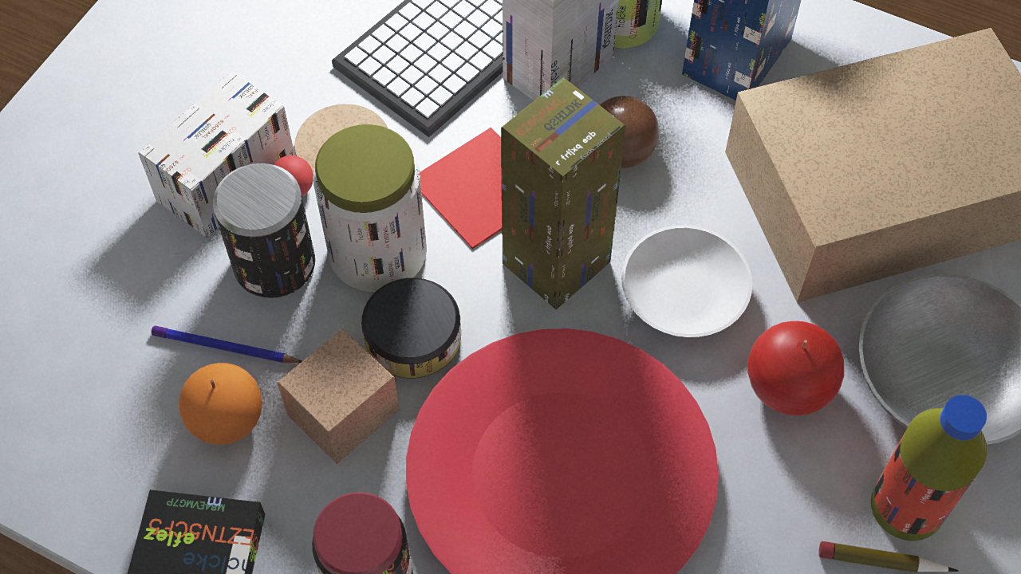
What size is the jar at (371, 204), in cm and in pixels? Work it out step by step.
True size ≈ 14.5 cm
Edge pixels: (355, 125), (388, 282)
Size in the image = √((388 − 355)² + (282 − 125)²) = 160 px
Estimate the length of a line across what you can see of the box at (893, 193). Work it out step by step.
True size ≈ 19.4 cm
Edge pixels: (859, 61), (913, 270)
Size in the image = √((913 − 859)² + (270 − 61)²) = 216 px
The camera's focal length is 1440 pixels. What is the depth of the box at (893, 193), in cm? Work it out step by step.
Distance = focal length × true size / size in the image = 1440 × 19.4 / 216 = 129.3 cm
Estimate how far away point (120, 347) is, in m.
1.257
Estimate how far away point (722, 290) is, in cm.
127.9
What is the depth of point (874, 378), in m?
1.219
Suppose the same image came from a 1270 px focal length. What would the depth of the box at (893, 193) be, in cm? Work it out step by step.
Distance = focal length × true size / size in the image = 1270 × 19.4 / 216 = 114.1 cm
